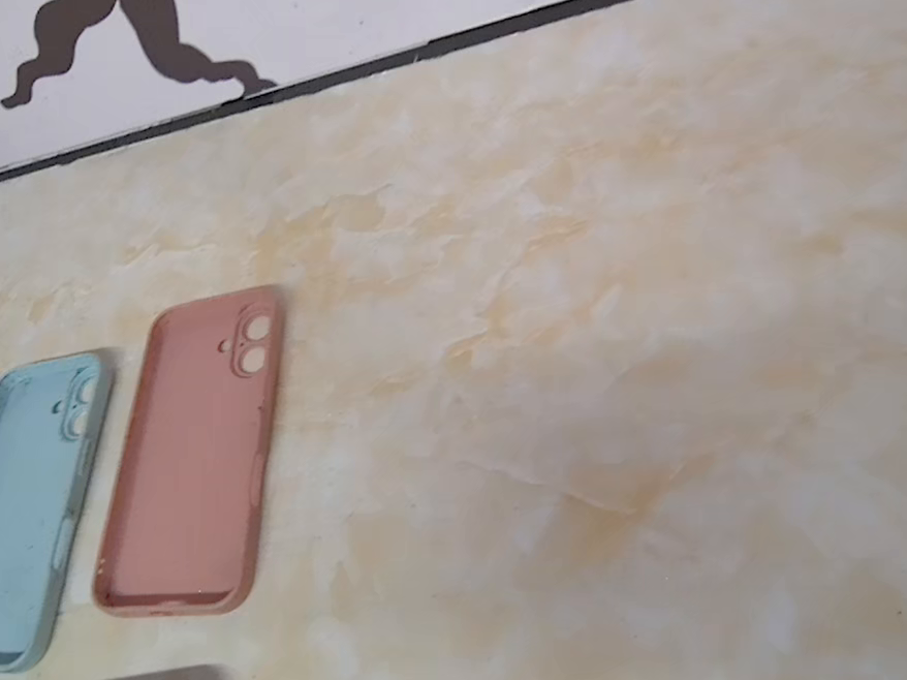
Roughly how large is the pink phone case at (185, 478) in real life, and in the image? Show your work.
Real size ≈ 15.4 cm
Opposite edges: (169, 613), (208, 299)
Size in pixels = sqrt((208 - 169)^2 + (613 - 299)^2) = 316 px
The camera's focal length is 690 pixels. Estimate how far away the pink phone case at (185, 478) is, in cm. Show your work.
Distance = focal length * real size / size in pixels = 690 * 15.4 / 316 = 33.6 cm
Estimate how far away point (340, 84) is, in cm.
44.9
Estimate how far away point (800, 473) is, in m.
0.240
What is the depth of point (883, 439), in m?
0.237
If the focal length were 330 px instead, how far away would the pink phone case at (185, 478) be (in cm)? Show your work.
Distance = focal length * real size / size in pixels = 330 * 15.4 / 316 = 16.1 cm
